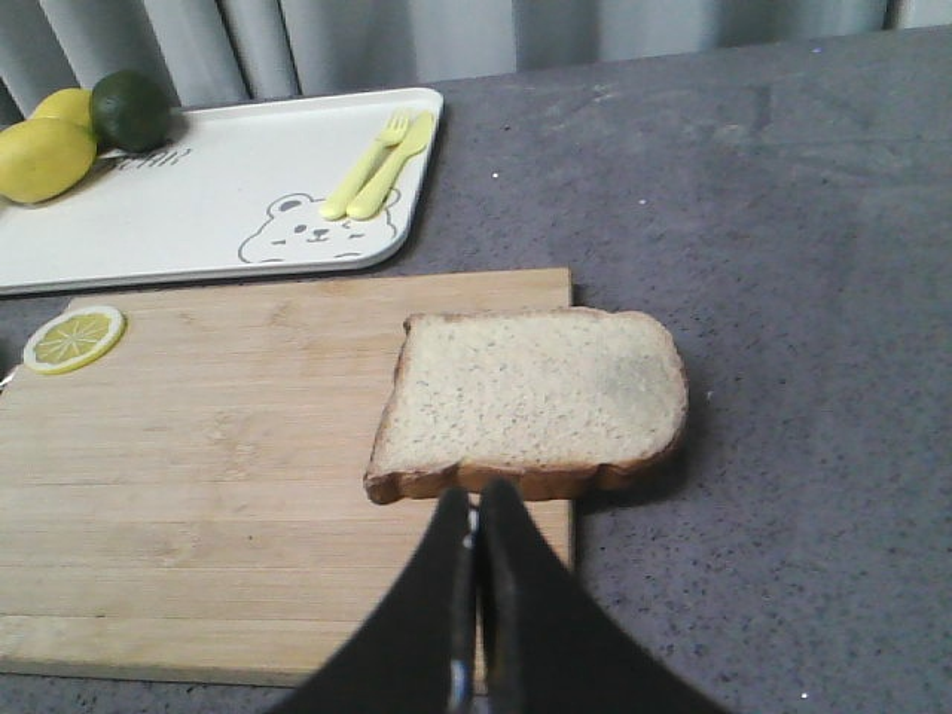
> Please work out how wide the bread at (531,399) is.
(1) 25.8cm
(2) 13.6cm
2
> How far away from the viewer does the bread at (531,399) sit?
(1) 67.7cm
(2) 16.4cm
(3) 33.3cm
3
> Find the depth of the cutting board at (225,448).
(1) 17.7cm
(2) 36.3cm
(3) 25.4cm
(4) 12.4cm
2
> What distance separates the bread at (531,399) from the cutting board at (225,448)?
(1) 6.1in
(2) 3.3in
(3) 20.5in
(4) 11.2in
1
